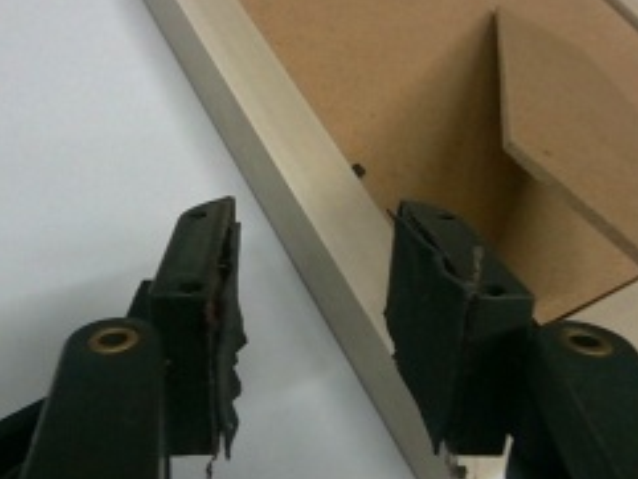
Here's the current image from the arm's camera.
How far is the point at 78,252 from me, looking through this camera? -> 14.8cm
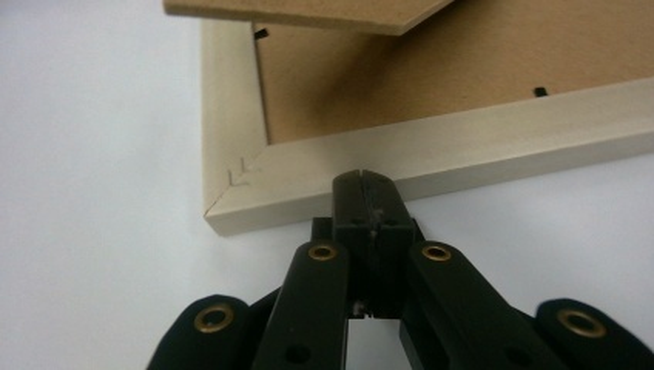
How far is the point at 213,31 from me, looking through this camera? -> 17.7cm
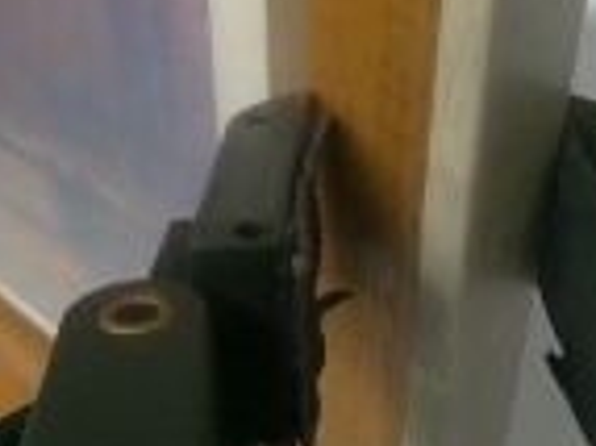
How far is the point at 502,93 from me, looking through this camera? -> 8.3cm
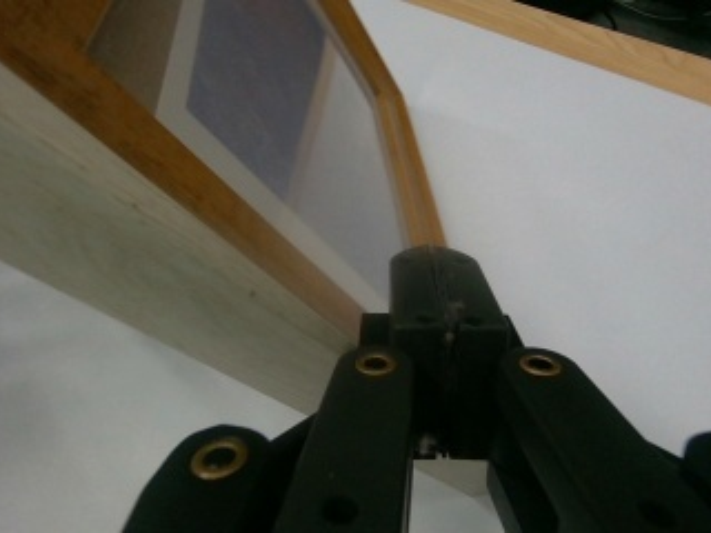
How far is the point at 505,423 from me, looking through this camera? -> 7.5cm
